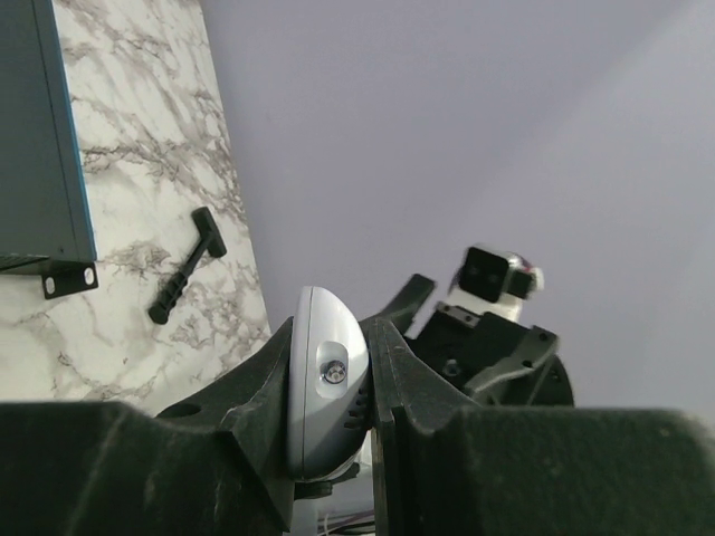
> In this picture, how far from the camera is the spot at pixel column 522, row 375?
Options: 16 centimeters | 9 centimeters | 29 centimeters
29 centimeters
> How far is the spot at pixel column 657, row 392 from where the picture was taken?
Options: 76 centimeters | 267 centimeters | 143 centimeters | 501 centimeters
76 centimeters
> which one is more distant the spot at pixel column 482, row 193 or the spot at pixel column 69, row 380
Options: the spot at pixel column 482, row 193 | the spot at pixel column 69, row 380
the spot at pixel column 482, row 193
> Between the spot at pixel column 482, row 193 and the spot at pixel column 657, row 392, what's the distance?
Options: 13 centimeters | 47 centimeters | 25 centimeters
47 centimeters
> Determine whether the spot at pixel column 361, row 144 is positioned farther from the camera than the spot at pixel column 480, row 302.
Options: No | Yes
Yes
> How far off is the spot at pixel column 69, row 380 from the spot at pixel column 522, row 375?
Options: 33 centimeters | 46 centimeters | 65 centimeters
33 centimeters
